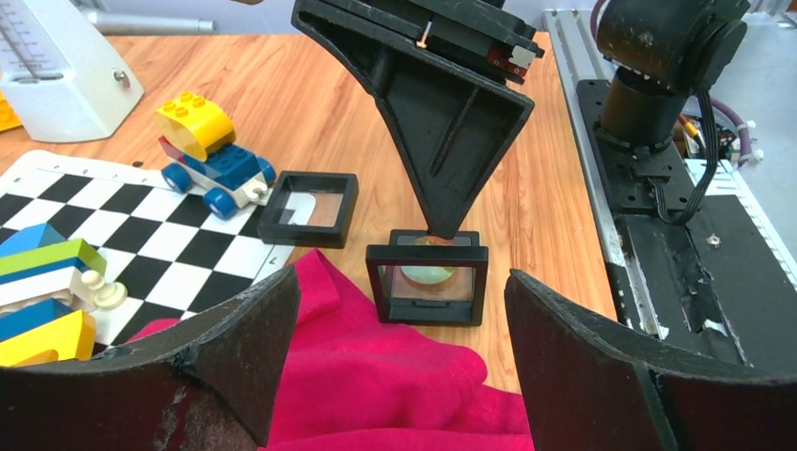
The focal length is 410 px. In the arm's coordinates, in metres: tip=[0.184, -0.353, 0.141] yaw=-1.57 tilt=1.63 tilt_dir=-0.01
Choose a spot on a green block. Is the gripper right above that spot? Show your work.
Green block: pixel (70, 249)
Where the gripper would land: (419, 372)
Gap right in the image ≈ -0.260 m
Gap up in the image ≈ 0.103 m
Image right, in the arm's axes = (cos(yaw), sin(yaw)) = (cos(-1.57), sin(-1.57)) = (0.001, -1.000)
Image up, in the arm's axes = (-sin(yaw), cos(yaw)) = (1.000, 0.001)
Move = gap right × image right + gap up × image up = -0.260 × (0.001, -1.000) + 0.103 × (1.000, 0.001) = (0.103, 0.260) m
Goal = tip + move = (0.184, -0.353) + (0.103, 0.260) = (0.287, -0.093) m
Distance to move = √(0.103² + 0.260²) = 0.280 m
Lined up (within 0.02 m)? 0.280 ≥ 0.02, so no
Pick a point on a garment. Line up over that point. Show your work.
Garment: pixel (382, 389)
Where the gripper would land: (419, 372)
Gap right in the image ≈ -0.019 m
Gap up in the image ≈ -0.007 m
Image right, in the arm's axes = (cos(yaw), sin(yaw)) = (cos(-1.57), sin(-1.57)) = (0.001, -1.000)
Image up, in the arm's axes = (-sin(yaw), cos(yaw)) = (1.000, 0.001)
Move = gap right × image right + gap up × image up = -0.019 × (0.001, -1.000) + (-0.007) × (1.000, 0.001) = (-0.007, 0.019) m
Goal = tip + move = (0.184, -0.353) + (-0.007, 0.019) = (0.177, -0.334) m
Distance to move = √((-0.007)² + 0.019²) = 0.02025 m
Lined up to begin with (within 0.02 m)? 0.02025 ≥ 0.02, so no
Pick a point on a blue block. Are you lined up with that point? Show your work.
Blue block: pixel (21, 321)
Where the gripper would land: (419, 372)
Gap right in the image ≈ -0.259 m
Gap up in the image ≈ 0.043 m
Image right, in the arm's axes = (cos(yaw), sin(yaw)) = (cos(-1.57), sin(-1.57)) = (0.001, -1.000)
Image up, in the arm's axes = (-sin(yaw), cos(yaw)) = (1.000, 0.001)
Move = gap right × image right + gap up × image up = -0.259 × (0.001, -1.000) + 0.043 × (1.000, 0.001) = (0.043, 0.259) m
Goal = tip + move = (0.184, -0.353) + (0.043, 0.259) = (0.227, -0.094) m
Distance to move = √(0.043² + 0.259²) = 0.263 m
Lined up (within 0.02 m)? 0.263 ≥ 0.02, so no
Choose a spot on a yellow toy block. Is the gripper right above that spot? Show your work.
Yellow toy block: pixel (195, 124)
Where the gripper would land: (419, 372)
Gap right in the image ≈ -0.165 m
Gap up in the image ≈ 0.179 m
Image right, in the arm's axes = (cos(yaw), sin(yaw)) = (cos(-1.57), sin(-1.57)) = (0.001, -1.000)
Image up, in the arm's axes = (-sin(yaw), cos(yaw)) = (1.000, 0.001)
Move = gap right × image right + gap up × image up = -0.165 × (0.001, -1.000) + 0.179 × (1.000, 0.001) = (0.179, 0.165) m
Goal = tip + move = (0.184, -0.353) + (0.179, 0.165) = (0.363, -0.188) m
Distance to move = √(0.179² + 0.165²) = 0.243 m
Lined up (within 0.02 m)? 0.243 ≥ 0.02, so no
